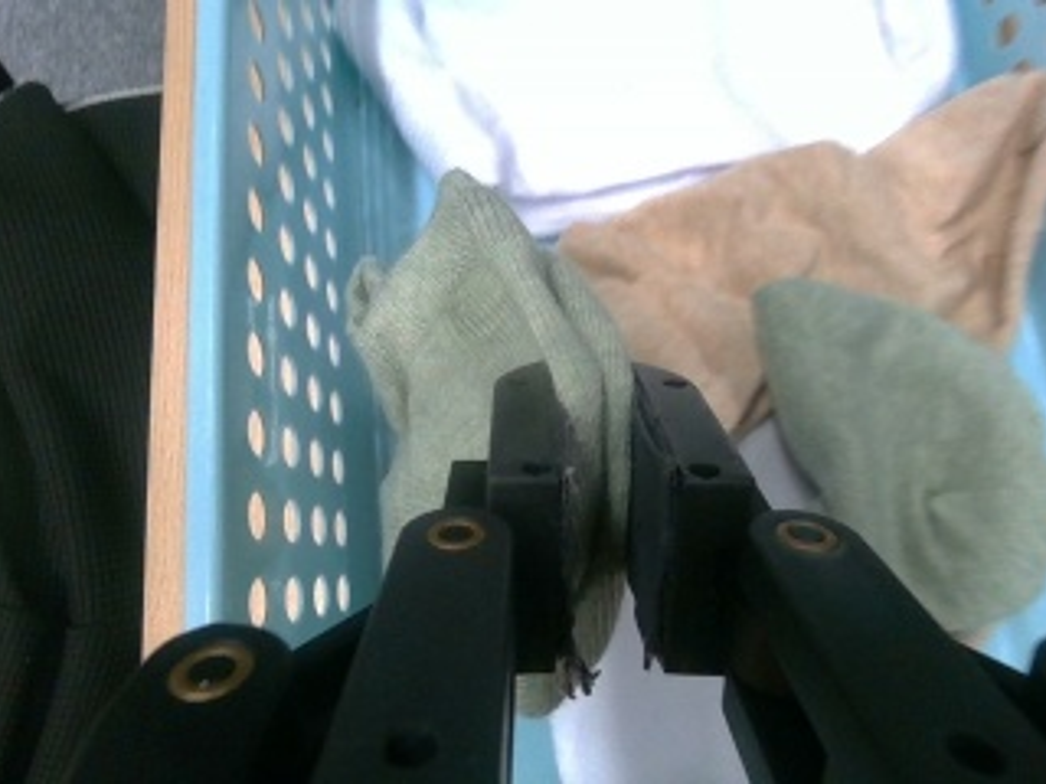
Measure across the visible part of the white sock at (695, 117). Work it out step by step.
True size ≈ 15.0 cm
Endpoints: (397, 117), (910, 117)
Size in the image = 910 - 397 = 513 px
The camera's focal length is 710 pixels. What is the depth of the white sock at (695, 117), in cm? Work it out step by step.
Depth = focal length · true size / size in the image = 710 · 15.0 / 513 = 20.8 cm
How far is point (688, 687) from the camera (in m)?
0.16
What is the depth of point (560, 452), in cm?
8.3
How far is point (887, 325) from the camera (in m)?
0.16
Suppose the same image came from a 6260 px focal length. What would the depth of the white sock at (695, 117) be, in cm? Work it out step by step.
Depth = focal length · true size / size in the image = 6260 · 15.0 / 513 = 183.0 cm
